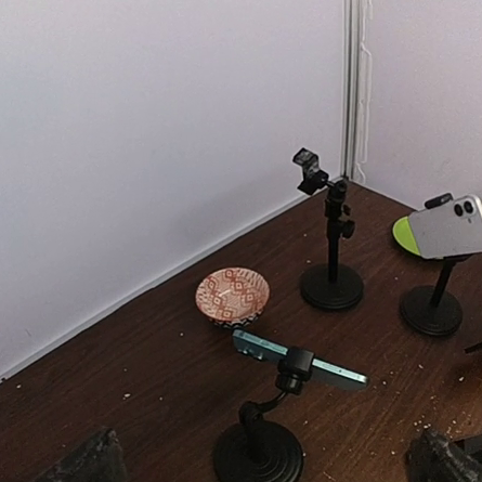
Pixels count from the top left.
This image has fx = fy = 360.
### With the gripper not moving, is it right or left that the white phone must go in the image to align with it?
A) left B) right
A) left

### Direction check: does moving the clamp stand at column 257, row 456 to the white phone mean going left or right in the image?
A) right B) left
A) right

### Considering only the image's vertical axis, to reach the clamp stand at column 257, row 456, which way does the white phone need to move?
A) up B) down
B) down

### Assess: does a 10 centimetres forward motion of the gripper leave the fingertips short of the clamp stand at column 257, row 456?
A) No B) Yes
B) Yes

